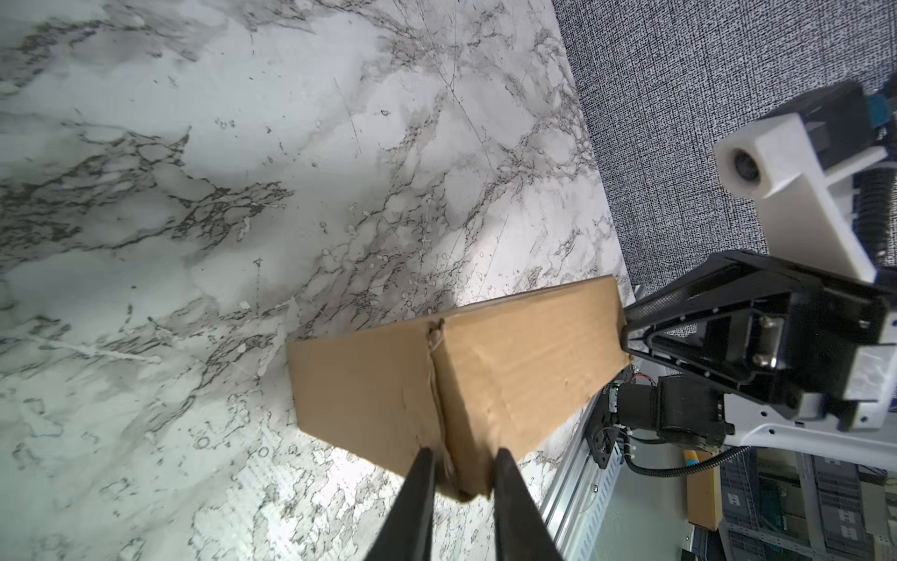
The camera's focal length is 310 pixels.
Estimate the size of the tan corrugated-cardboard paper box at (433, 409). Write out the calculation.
Physical span ≈ 16.6 cm
Edge pixels: (312, 435), (621, 369)
Span in the image = sqrt((621 - 312)^2 + (435 - 369)^2) = 316 px
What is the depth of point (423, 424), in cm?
9.3
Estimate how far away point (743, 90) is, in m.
0.485
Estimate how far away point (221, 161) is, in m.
0.180
